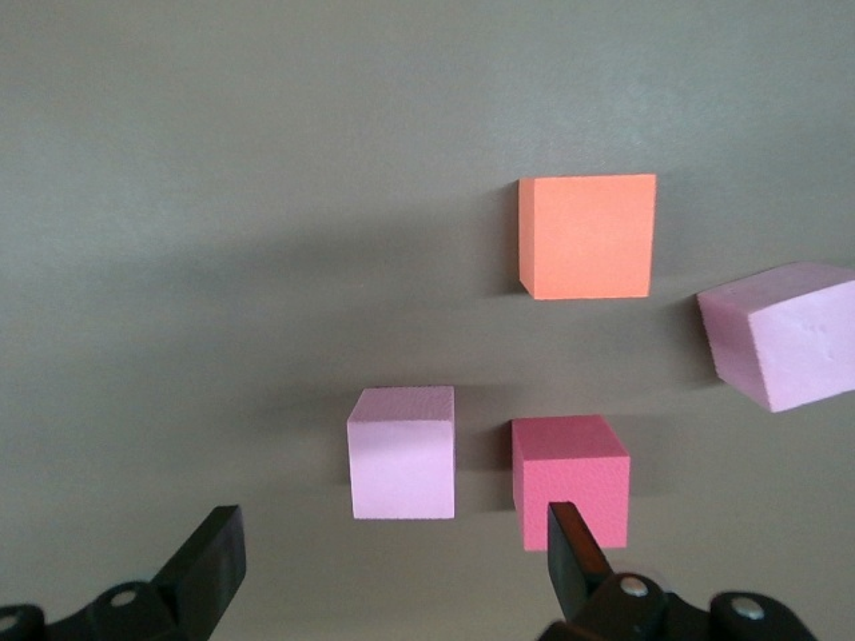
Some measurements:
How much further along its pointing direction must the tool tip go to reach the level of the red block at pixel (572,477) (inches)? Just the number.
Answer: 4.9
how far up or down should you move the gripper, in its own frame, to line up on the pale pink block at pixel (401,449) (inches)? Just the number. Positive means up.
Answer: -1.0
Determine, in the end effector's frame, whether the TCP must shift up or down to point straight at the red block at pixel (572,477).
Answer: down
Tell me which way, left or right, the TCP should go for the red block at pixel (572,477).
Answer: right
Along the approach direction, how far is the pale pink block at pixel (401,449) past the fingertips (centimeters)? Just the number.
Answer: 11.9
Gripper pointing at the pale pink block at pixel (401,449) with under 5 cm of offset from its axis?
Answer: yep
